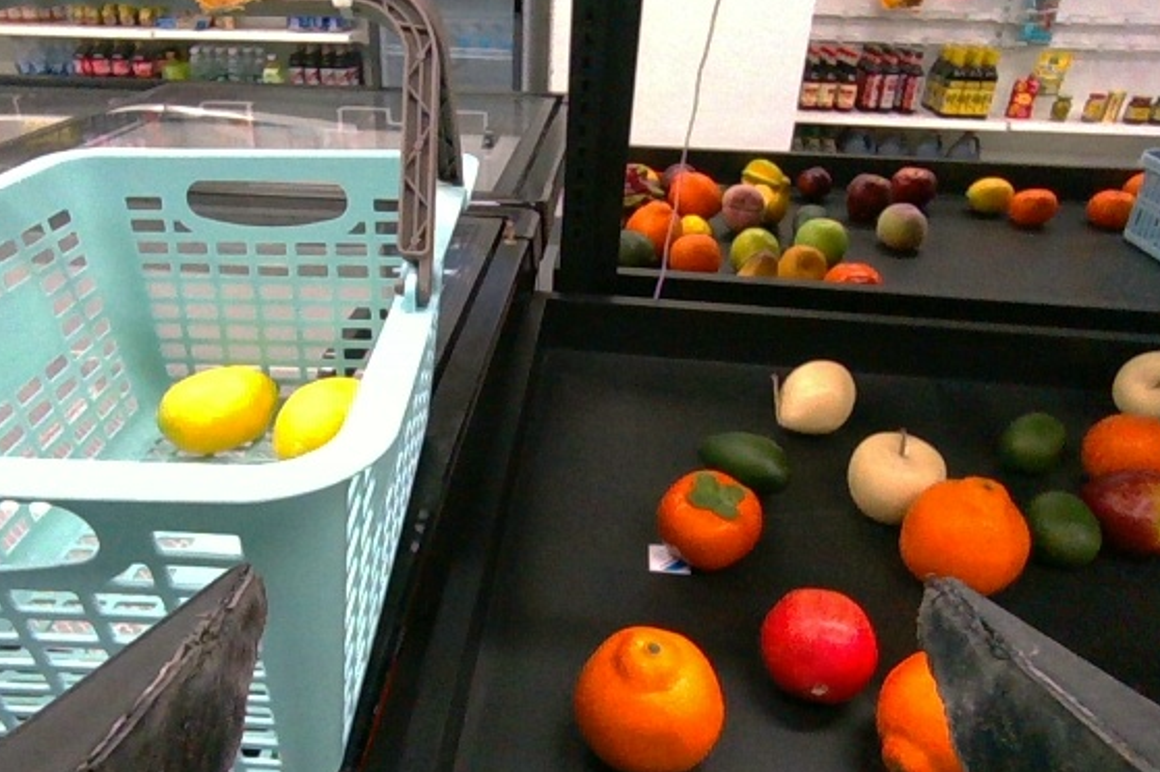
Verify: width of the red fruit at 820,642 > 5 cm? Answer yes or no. Yes.
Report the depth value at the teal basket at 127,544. 24.0 cm.
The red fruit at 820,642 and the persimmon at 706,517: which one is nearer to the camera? The red fruit.
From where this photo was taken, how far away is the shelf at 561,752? 54.2 cm.
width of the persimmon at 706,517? 8.5 cm.
